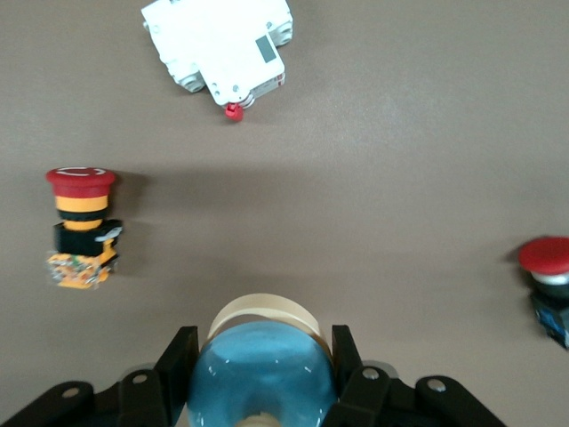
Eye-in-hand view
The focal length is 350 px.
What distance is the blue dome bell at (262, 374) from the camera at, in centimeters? 11
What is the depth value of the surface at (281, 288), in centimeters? 26
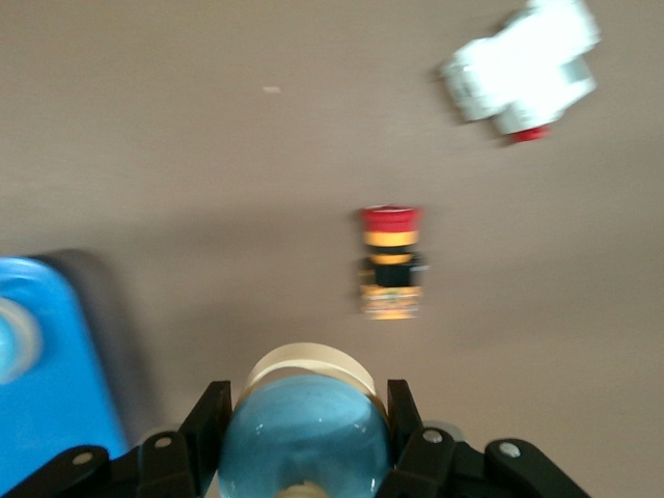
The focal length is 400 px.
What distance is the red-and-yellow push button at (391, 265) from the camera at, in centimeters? 27
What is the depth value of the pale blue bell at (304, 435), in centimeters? 11
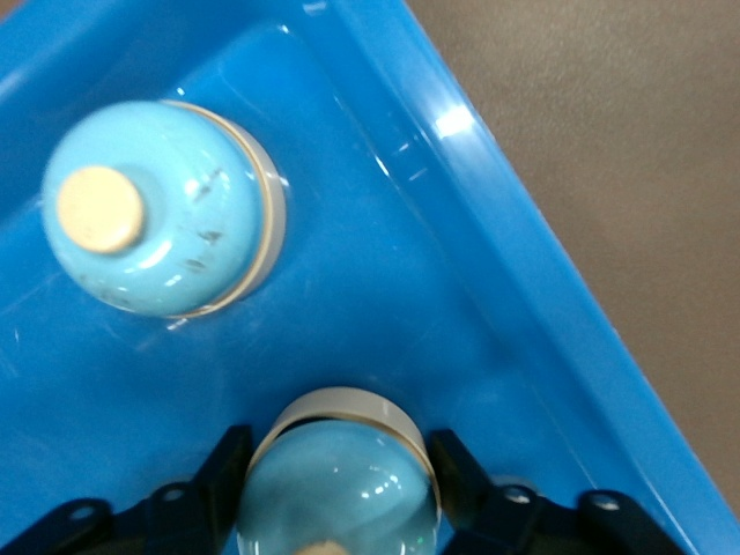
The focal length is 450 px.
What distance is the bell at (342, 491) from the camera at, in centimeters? 11
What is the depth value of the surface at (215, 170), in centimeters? 11
